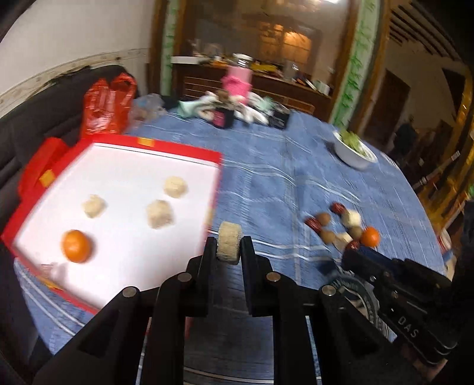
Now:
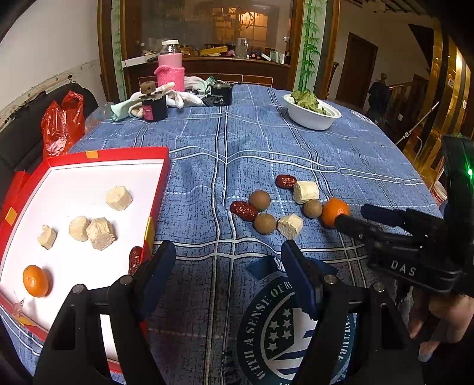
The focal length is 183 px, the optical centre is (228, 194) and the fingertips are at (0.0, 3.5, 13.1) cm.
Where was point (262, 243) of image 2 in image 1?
[329, 251]
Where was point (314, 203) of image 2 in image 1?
[357, 228]
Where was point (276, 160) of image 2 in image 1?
[330, 189]
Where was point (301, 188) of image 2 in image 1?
[350, 215]
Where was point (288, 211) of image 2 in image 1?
[339, 231]
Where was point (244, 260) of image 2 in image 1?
[315, 262]
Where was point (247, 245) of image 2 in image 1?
[318, 251]
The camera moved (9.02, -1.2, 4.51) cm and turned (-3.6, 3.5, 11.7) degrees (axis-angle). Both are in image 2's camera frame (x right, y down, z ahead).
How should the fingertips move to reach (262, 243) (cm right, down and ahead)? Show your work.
In image 1: (329, 251)
Lens distortion: too large to triangulate
Depth ≈ 15.9 cm
Right of the camera ≈ 3.1 cm
Down from the camera ≈ 4.5 cm
Offset = (right, down, depth) − fingertips = (3.1, 4.5, 15.9) − (0.0, 3.5, 13.1) = (3.1, 1.0, 2.8) cm
Between the fingers? no
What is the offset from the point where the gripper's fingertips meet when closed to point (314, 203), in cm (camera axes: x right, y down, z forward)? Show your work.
In image 1: (357, 228)
Lens distortion: too large to triangulate
Depth ≈ 19.0 cm
Right of the camera ≈ 9.7 cm
Down from the camera ≈ 1.1 cm
Offset = (right, down, depth) − fingertips = (9.7, 1.1, 19.0) − (0.0, 3.5, 13.1) = (9.7, -2.4, 5.9) cm
Between the fingers? no
